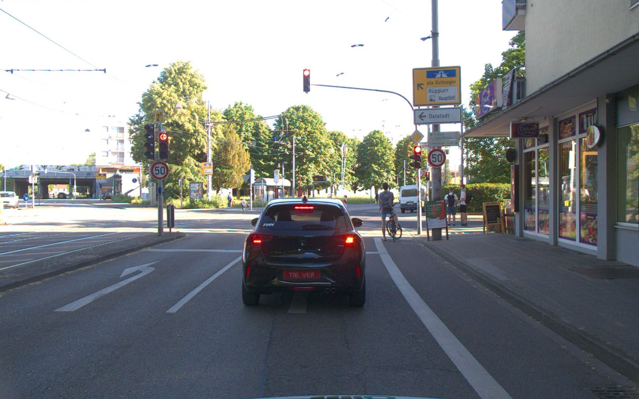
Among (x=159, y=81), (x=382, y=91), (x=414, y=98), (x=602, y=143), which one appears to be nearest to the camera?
(x=602, y=143)

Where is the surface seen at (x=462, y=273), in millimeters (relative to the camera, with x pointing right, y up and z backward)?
(2708, -1438, -10531)

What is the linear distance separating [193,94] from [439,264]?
167 feet

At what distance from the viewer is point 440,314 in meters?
7.06

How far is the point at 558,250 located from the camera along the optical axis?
1243cm

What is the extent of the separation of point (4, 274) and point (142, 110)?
5106 cm

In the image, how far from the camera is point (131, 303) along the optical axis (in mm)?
7476

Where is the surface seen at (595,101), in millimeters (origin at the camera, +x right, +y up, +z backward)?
(5720, 1905, -11339)

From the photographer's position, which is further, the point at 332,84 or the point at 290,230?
the point at 332,84

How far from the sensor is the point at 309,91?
2061 centimetres

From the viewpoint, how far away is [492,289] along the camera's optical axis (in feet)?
28.9

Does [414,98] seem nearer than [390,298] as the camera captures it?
No

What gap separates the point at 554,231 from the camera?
13.8 meters

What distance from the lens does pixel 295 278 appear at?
6853 millimetres

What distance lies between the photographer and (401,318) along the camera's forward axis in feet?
22.3

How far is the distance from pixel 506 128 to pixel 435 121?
7.32 feet

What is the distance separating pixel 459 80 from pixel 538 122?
415 centimetres

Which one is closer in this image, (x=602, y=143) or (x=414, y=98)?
(x=602, y=143)

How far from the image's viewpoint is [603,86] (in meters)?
9.96

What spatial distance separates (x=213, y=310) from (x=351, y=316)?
182 cm

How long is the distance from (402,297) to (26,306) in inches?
206

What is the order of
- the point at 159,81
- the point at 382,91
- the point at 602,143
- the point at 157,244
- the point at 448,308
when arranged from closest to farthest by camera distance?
1. the point at 448,308
2. the point at 602,143
3. the point at 157,244
4. the point at 382,91
5. the point at 159,81

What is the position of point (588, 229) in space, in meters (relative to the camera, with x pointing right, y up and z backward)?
(5.86, -0.71, -11.93)
